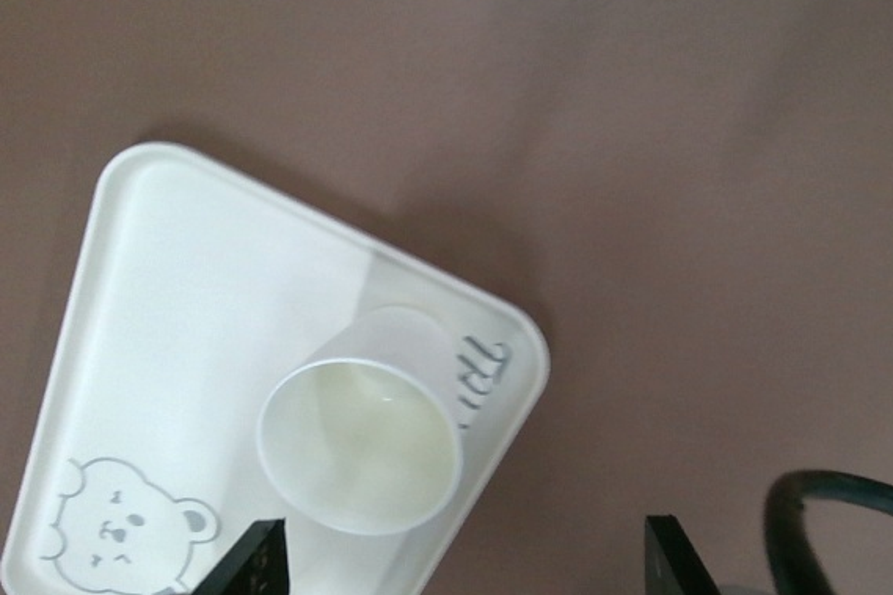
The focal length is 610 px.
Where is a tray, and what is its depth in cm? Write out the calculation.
Location: (214, 280)
Endpoints: (55, 355), (448, 544)
Span in pixels = √((448 - 55)² + (544 - 355)²) = 436 px
Physical span ≈ 22.1 cm
Depth = focal length × physical span / span in pixels = 610 × 22.1 / 436 = 30.9 cm
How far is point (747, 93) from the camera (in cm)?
25.4
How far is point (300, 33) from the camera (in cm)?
25.3
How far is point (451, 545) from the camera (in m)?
0.342
